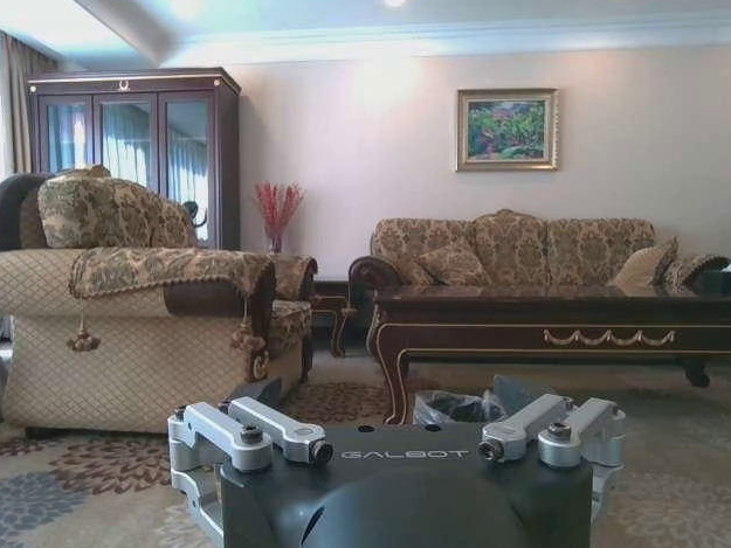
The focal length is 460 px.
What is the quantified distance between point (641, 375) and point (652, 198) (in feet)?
5.64

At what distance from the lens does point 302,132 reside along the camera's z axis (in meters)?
3.78

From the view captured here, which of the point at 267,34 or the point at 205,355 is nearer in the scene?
the point at 205,355

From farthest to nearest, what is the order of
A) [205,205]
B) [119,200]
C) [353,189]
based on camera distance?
[353,189] > [205,205] > [119,200]

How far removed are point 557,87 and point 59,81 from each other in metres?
3.83

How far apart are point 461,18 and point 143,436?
3.54 metres

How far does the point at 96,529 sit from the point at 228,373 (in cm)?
56.4

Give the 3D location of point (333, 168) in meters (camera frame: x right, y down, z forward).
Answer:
(-0.259, -0.856, 3.765)

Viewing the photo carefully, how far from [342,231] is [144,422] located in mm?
2446

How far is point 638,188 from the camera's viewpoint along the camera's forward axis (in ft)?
11.74

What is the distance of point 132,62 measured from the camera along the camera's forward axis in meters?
3.81

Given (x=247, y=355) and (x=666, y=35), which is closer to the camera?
(x=247, y=355)

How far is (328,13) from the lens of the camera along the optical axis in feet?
11.42

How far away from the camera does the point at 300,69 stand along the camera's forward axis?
3772 millimetres

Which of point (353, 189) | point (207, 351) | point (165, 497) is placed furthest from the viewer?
point (353, 189)

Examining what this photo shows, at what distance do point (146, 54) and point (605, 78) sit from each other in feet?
11.98

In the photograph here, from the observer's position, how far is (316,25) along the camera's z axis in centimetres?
363.7

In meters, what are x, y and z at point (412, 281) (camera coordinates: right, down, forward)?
(0.290, 0.045, 2.877)

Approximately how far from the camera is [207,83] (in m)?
3.39

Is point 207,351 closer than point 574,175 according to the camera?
Yes

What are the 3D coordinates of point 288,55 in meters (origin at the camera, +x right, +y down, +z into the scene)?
(-0.634, -1.791, 3.775)

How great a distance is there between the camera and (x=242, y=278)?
1.40m

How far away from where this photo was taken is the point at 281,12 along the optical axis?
3.46m
